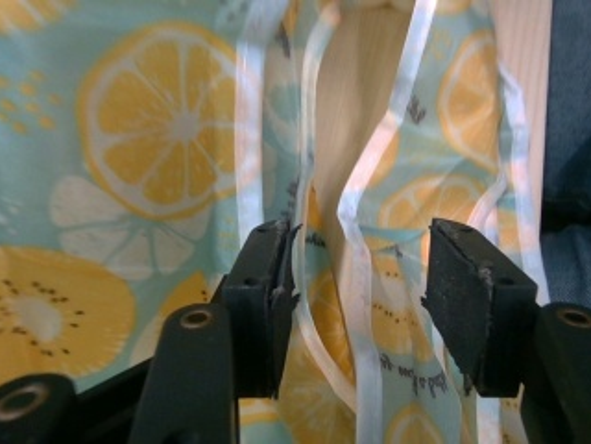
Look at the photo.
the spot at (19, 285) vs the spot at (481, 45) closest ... the spot at (19, 285)
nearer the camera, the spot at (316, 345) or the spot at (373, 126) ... the spot at (316, 345)
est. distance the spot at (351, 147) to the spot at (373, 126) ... 0.5 inches
